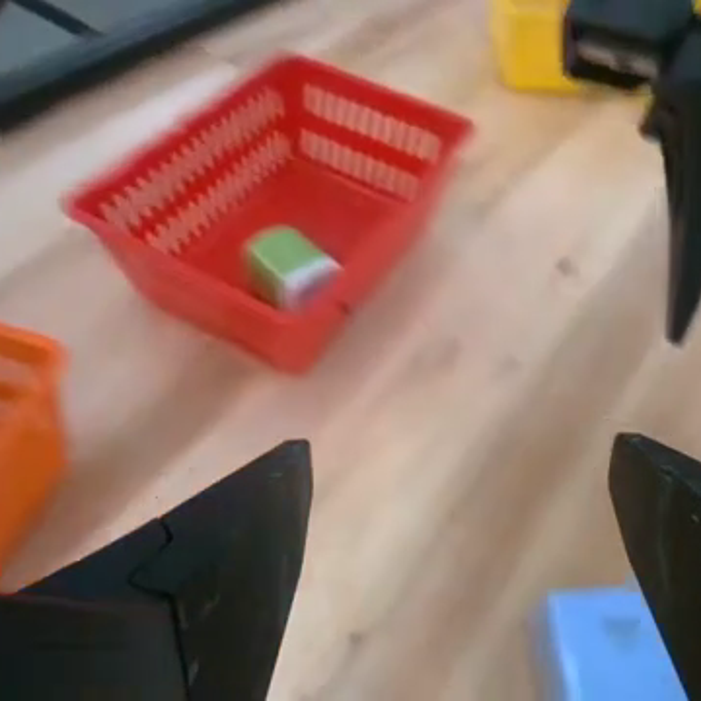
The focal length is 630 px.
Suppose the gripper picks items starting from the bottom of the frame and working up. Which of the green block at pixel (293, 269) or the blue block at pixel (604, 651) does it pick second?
the green block

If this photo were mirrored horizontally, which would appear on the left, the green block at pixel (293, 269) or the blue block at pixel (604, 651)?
the blue block

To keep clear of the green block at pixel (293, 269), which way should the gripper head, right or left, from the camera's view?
right

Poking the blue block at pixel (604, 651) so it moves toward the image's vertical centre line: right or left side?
right

